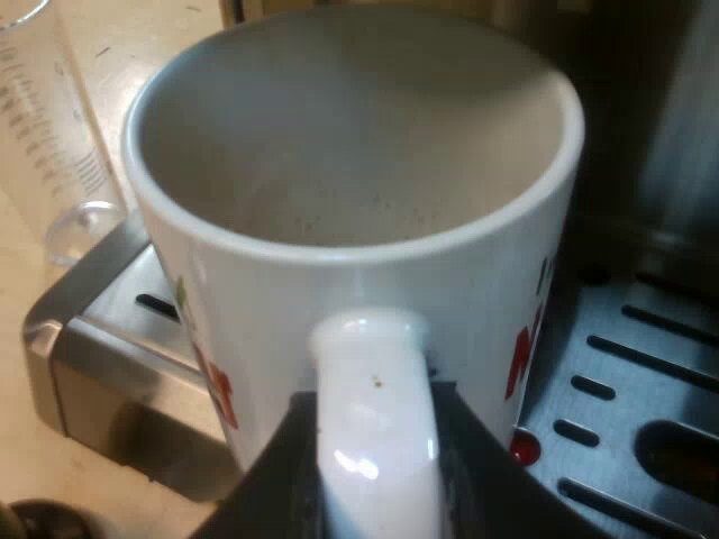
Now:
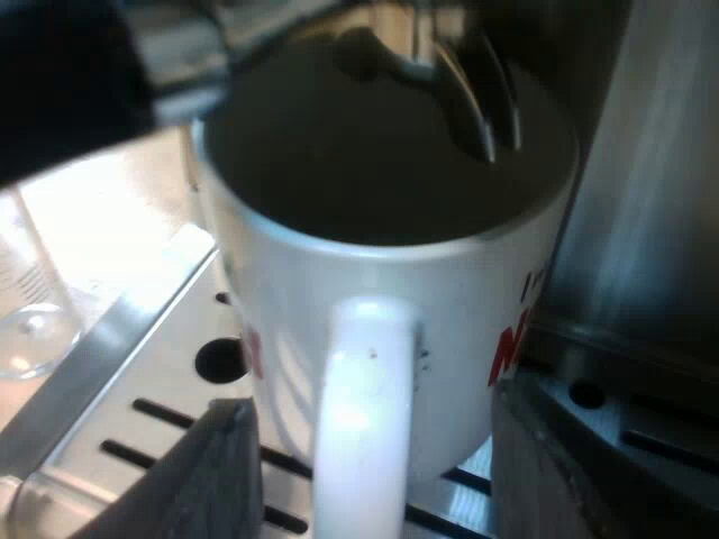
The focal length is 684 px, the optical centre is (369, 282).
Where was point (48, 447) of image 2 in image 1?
[91, 300]
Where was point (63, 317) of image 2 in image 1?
[116, 214]
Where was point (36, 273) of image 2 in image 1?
[92, 161]
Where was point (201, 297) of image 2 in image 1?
hidden
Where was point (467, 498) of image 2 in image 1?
hidden
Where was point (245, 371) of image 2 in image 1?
hidden
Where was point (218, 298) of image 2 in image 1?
hidden
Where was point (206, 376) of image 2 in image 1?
hidden
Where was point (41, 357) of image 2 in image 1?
hidden
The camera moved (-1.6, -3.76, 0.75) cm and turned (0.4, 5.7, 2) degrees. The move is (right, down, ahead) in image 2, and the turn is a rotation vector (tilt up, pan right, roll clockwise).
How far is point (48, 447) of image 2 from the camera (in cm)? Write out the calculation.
In image 1: (91, 300)
Lens distortion: small
With the camera's turn undone = (91, 300) rotated by (-0.4, -5.7, -2) degrees = (9, 317)
Shift in y = 317 - 447 = -130 px
Pixels from centre = 317 - 282 = 35 px
Depth = (focal length · move down - pixels from centre · move ahead) / shift = (684 · (-3.76) - 35 · 0.75) / (-130) = (-2571.84 - 26.25) / (-130) = -2598.09 / (-130) = 20.0 cm
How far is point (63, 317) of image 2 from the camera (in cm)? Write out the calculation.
In image 1: (116, 214)
Lens distortion: small
With the camera's turn undone = (116, 214) rotated by (-0.4, -5.7, -2) degrees = (33, 226)
Shift in y = 226 - 317 = -91 px
Pixels from centre = 226 - 282 = -56 px
Depth = (focal length · move down - pixels from centre · move ahead) / shift = (684 · (-3.76) - (-56) · 0.75) / (-91) = (-2571.84 - (-42)) / (-91) = -2529.84 / (-91) = 27.8 cm
